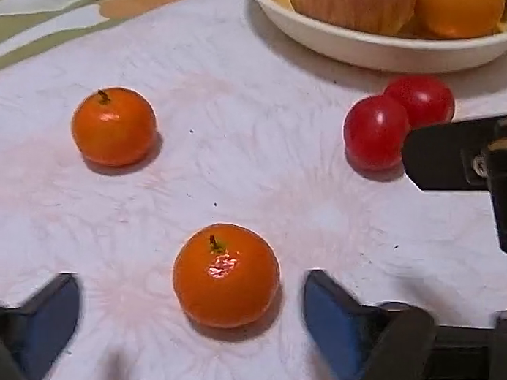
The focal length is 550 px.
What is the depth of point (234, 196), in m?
0.24
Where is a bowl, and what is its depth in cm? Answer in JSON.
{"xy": [410, 55], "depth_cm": 25.1}
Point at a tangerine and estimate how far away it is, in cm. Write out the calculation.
Position in the image: (223, 270)
Endpoints: (173, 276), (279, 276)
Span in the image = 279 - 173 = 106 px
Real span ~ 3.7 cm
Depth = focal length * real span / span in the image = 550 * 3.7 / 106 = 19.2 cm
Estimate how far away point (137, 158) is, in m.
0.26
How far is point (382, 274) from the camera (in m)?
0.20
